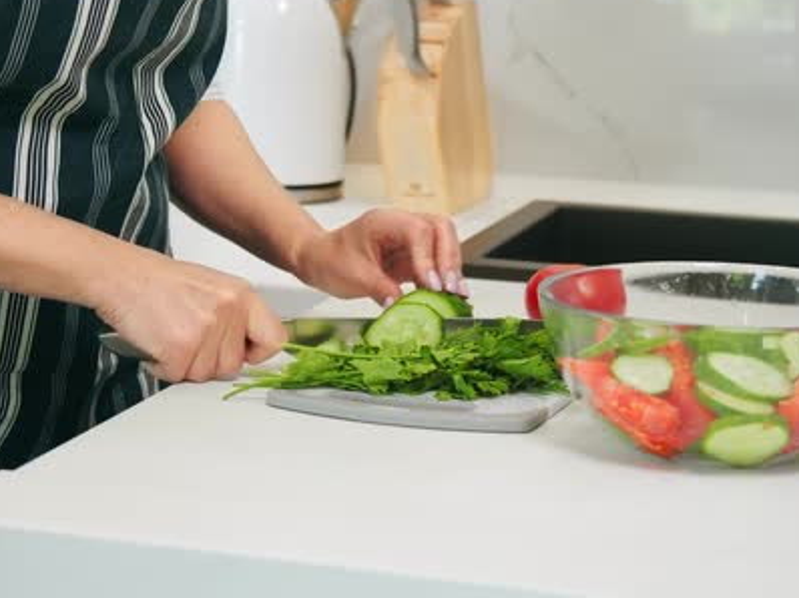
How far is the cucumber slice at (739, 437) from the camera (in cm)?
99.6
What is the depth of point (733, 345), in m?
0.975
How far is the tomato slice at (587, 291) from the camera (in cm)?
117.7
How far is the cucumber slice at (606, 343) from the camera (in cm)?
101.1
